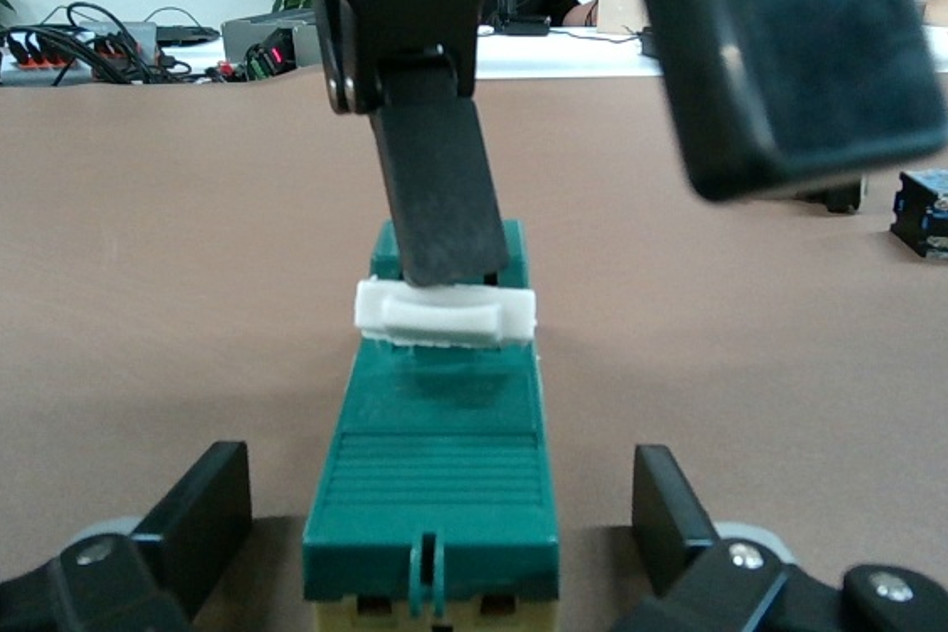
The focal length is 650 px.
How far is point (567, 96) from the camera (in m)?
0.604
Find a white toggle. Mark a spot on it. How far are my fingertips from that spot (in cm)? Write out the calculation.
Where the fingertips would meet: at (441, 482), depth ~ 16.4 cm
White toggle: at (446, 313), depth ~ 14.5 cm
Ahead = object depth - fingertip depth = 14.5 - 16.4 = -1.9 cm
Right of the fingertips ~ 0.2 cm
Down from the fingertips ~ -4.5 cm
Straight-line distance = sqrt(ahead**2 + right**2 + down**2) = sqrt((-1.9)**2 + 0.2**2 + (-4.5)**2) = 4.9 cm
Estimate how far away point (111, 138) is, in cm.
47.4
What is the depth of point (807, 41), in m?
0.085
